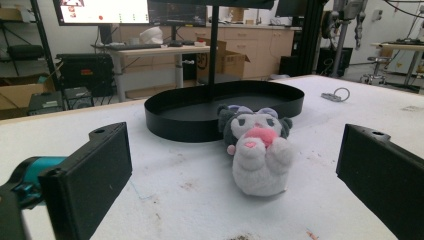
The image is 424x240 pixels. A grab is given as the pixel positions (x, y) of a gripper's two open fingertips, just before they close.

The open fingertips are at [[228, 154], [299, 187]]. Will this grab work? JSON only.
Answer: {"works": true}

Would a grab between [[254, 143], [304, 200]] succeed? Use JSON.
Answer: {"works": true}

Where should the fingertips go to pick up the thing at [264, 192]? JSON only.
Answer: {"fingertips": [[222, 162], [302, 175]]}

